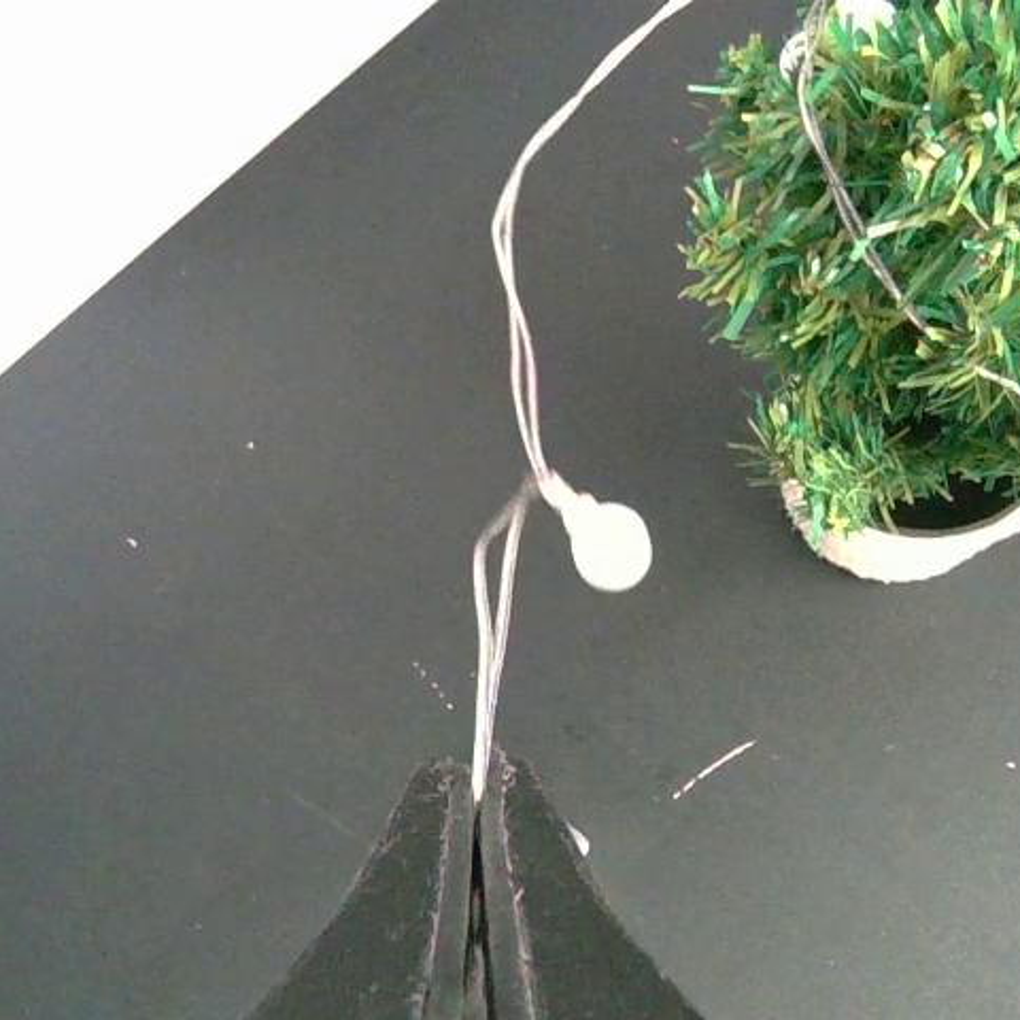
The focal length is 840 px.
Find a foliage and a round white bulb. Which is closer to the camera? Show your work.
Foliage: pixel (987, 126), depth ≈ 14.1 cm
Round white bulb: pixel (613, 547), depth ≈ 39.5 cm
Depths: 14.1 < 39.5
Closer: foliage
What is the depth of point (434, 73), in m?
0.561
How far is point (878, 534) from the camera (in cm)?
31.4
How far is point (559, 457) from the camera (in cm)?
42.7
